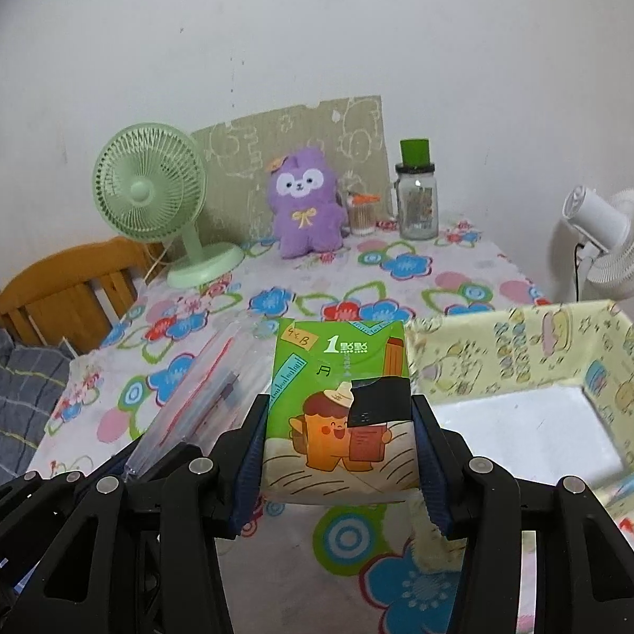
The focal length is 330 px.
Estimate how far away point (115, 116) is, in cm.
50.4
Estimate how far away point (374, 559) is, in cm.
17.8
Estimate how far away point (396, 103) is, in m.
0.552
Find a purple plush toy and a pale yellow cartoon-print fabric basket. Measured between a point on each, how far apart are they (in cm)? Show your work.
Purple plush toy: pixel (303, 186), depth ≈ 56.3 cm
Pale yellow cartoon-print fabric basket: pixel (590, 346), depth ≈ 22.5 cm
Gap across the image ≈ 39.6 cm
Depth gap = 56.3 - 22.5 = 33.8 cm
Distance = sqrt(gap across the image^2 + depth gap^2) = sqrt(39.6^2 + 33.8^2) = 52.1 cm
